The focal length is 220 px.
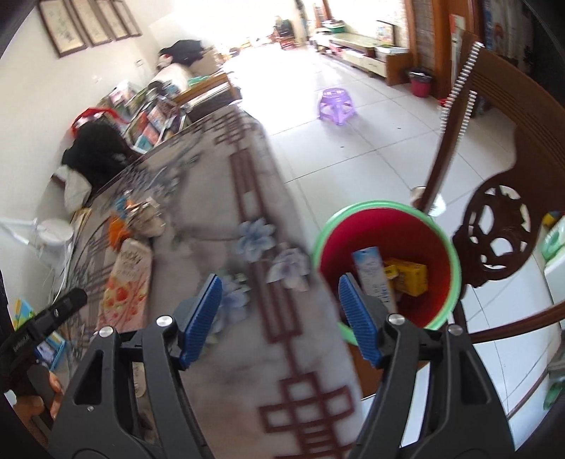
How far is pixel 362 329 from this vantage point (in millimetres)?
77

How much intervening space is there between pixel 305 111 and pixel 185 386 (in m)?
2.041

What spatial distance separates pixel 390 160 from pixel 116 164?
152.6cm

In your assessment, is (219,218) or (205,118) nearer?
(219,218)

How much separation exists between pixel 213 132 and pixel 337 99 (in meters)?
1.326

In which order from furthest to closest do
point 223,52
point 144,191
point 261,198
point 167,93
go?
1. point 223,52
2. point 167,93
3. point 144,191
4. point 261,198

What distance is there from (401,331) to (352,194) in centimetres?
119.3

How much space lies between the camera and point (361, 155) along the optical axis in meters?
1.321

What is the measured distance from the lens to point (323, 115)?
64.29 inches

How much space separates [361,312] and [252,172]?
1.064 feet

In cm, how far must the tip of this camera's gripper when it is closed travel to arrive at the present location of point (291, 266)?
12.9

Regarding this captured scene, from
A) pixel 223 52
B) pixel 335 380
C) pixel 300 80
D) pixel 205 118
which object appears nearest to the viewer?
pixel 335 380

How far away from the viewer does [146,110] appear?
3.881ft

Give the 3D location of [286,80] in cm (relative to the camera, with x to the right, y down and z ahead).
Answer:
(7.3, -181.2, 237.6)

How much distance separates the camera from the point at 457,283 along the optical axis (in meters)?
0.233

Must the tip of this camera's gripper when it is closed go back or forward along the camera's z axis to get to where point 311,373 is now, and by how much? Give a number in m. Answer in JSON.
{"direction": "forward", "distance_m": 0.052}

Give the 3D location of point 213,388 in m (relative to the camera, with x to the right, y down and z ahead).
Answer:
(-0.080, 0.200, 0.194)

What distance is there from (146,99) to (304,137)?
132.7cm

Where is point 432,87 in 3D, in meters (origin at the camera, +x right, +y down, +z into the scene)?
(1.452, -1.288, 1.400)

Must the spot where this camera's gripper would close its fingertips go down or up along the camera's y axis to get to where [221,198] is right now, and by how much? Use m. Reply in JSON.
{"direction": "up", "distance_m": 0.075}

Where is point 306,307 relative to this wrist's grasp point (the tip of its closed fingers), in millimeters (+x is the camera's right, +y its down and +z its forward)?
(27, 57, 96)

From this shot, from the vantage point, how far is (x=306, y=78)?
2.277 m

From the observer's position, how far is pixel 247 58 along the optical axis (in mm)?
3808

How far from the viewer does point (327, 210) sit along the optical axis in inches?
46.06

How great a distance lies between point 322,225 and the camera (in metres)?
1.135

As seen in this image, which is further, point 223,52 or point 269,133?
point 223,52
